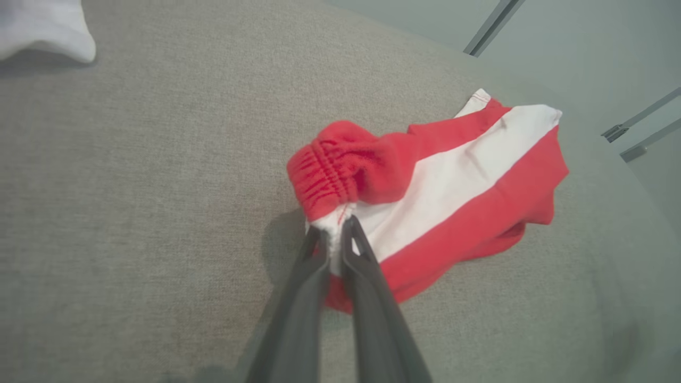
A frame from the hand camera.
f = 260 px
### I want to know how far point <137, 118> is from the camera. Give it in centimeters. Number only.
14.5

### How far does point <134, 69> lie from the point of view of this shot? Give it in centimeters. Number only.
15.9

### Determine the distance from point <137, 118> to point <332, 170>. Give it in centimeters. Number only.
13.0

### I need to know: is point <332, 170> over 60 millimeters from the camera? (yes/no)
Yes.

